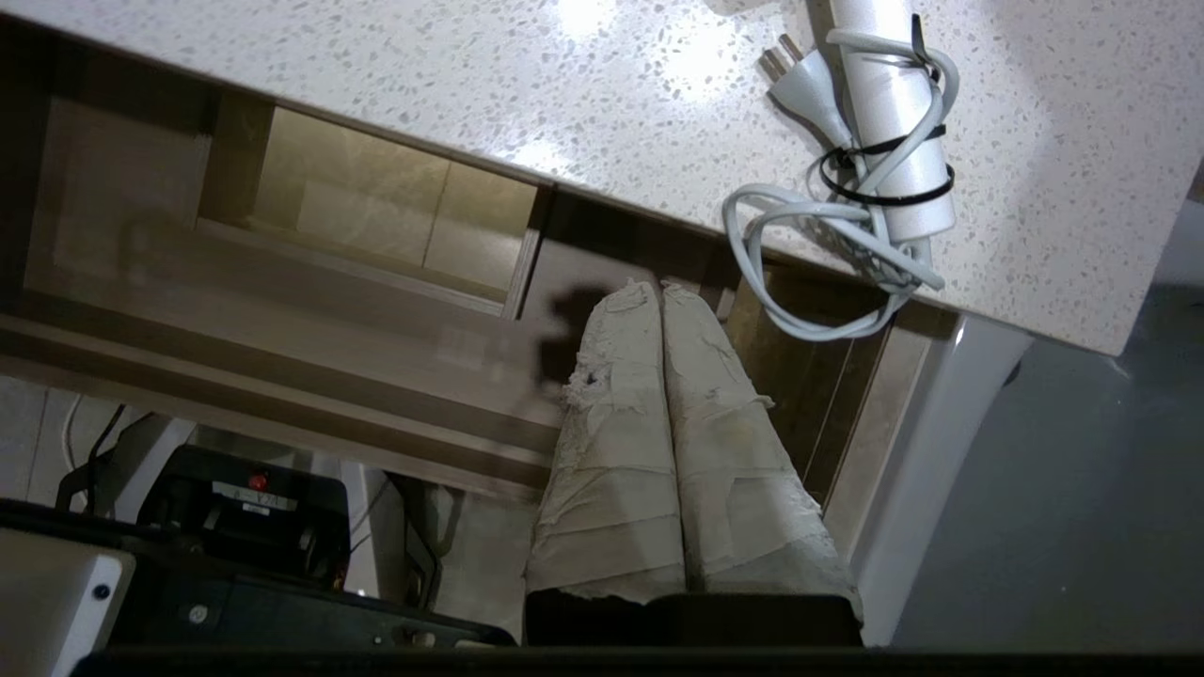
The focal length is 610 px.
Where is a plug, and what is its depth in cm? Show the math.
Pixel: (800, 90)
Endpoints: (777, 104), (833, 85)
Apparent span = √((833 − 777)² + (104 − 85)²) = 59 px
Physical span ≈ 2.8 cm
Distance from the camera = focal length × physical span ÷ apparent span = 610 × 2.8 ÷ 59 = 28.9 cm
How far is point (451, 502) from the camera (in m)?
1.190
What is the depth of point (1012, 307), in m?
0.350
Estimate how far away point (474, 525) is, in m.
1.202
